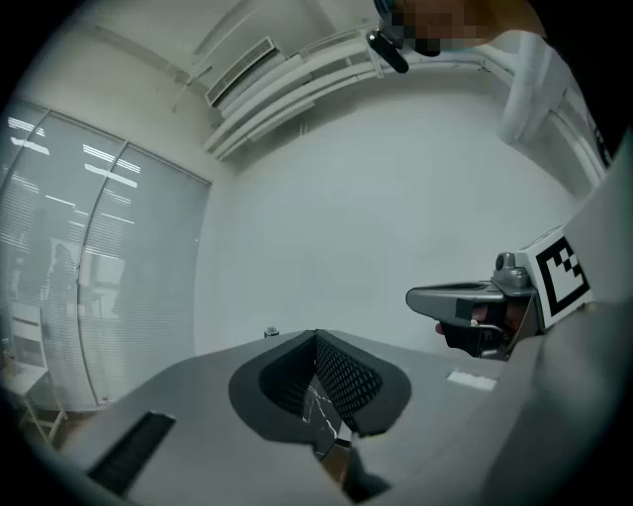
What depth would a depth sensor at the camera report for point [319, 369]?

Roughly 92 millimetres.

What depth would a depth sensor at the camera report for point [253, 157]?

Roughly 1648 millimetres.

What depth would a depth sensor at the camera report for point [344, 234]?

Roughly 875 millimetres.

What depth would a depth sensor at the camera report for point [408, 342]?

Roughly 594 millimetres.

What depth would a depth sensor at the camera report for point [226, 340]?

Roughly 1189 millimetres.

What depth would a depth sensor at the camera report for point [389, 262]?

Roughly 724 millimetres.

